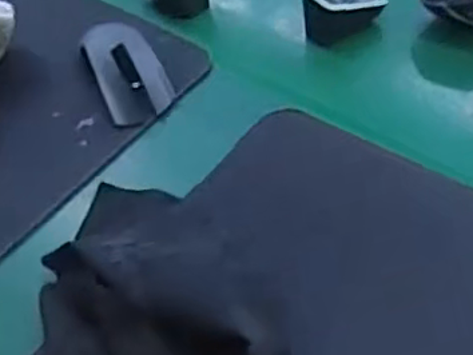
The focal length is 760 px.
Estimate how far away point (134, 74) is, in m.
0.580
